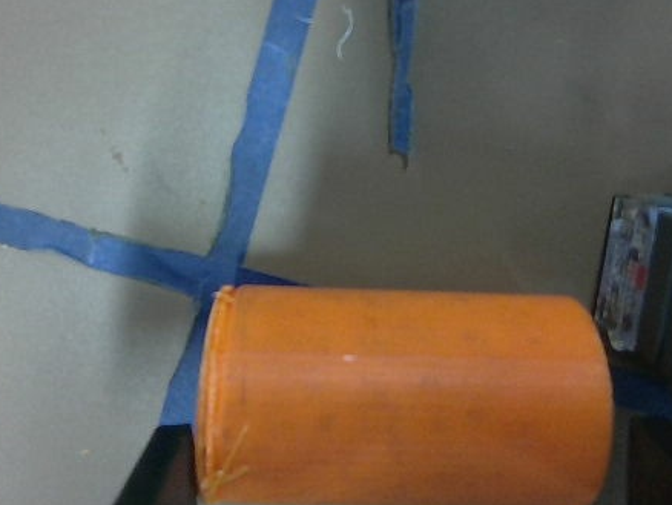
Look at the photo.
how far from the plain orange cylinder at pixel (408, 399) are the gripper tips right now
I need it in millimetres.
27
